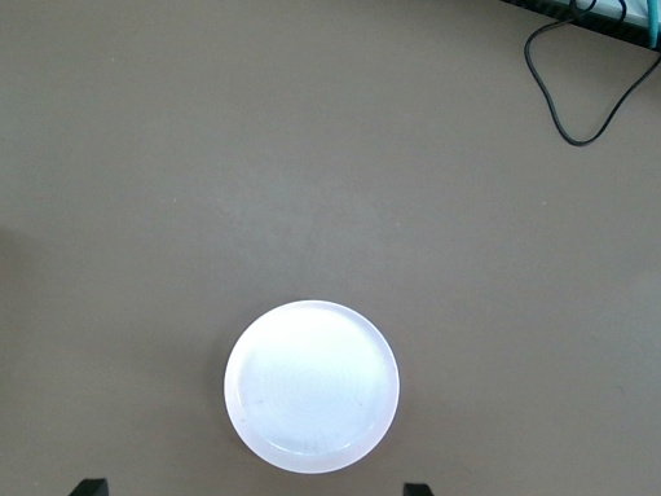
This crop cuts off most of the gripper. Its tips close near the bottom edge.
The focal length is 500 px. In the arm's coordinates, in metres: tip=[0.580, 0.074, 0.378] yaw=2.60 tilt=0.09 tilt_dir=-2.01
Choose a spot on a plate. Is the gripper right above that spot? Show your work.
Plate: at (311, 381)
Going straight down, the gripper lands at: (283, 358)
Offset right in the image: about 0.030 m
Offset up in the image: about -0.025 m
Image right, in the arm's axes = (cos(yaw), sin(yaw)) = (cos(2.60), sin(2.60)) = (-0.857, 0.516)
Image up, in the arm's axes = (-sin(yaw), cos(yaw)) = (-0.516, -0.857)
Move = offset right * image right + offset up * image up = 0.030 * (-0.857, 0.516) + (-0.025) * (-0.516, -0.857) = (-0.013, 0.037) m
Goal = tip + move = (0.580, 0.074) + (-0.013, 0.037) = (0.567, 0.111) m
Length of the move = sqrt((-0.013)^2 + 0.037^2) = 0.039 m
Lined up (within 0.02 m)? 0.039 >= 0.02, so no
